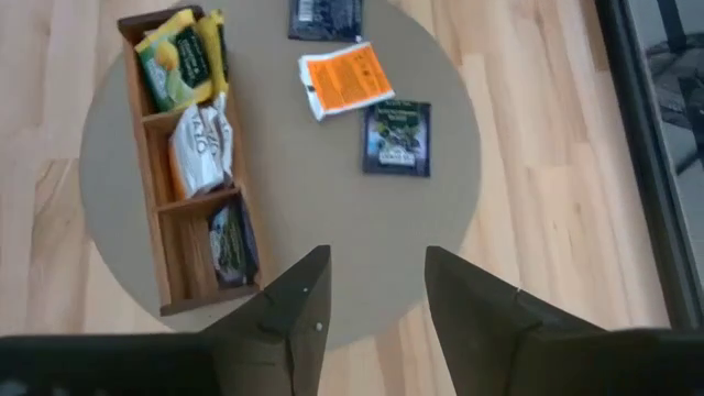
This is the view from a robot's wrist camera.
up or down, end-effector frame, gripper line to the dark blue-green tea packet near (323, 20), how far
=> 10.0 cm up
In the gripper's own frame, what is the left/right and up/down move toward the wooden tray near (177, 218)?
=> 15.6 cm to the left / 6.4 cm down
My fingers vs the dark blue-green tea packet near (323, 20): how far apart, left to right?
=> 3.7 cm to the left
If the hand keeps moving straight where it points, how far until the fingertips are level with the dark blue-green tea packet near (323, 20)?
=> 30.8 cm
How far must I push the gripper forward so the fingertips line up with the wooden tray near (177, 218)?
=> 17.9 cm
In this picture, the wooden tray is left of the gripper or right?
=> left
